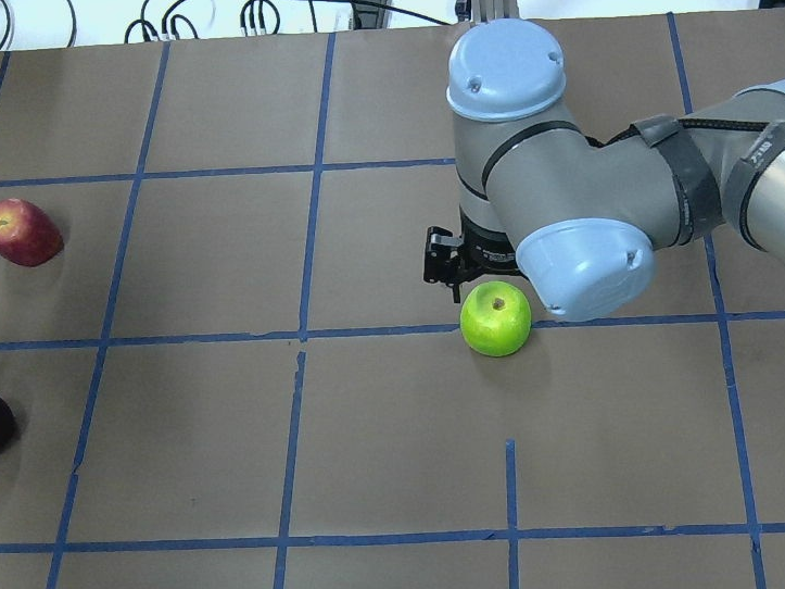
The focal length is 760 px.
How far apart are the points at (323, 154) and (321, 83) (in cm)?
12.2
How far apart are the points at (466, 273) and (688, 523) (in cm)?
34.6
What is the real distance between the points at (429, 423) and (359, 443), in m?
0.079
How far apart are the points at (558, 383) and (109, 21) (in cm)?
97.5
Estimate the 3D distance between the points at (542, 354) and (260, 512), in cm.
35.2
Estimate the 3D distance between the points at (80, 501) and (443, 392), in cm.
41.2
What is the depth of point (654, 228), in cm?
46.5
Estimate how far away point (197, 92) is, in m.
1.054
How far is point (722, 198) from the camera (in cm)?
46.8
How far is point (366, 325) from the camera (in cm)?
89.8
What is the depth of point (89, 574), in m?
0.797
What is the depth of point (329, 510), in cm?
80.5
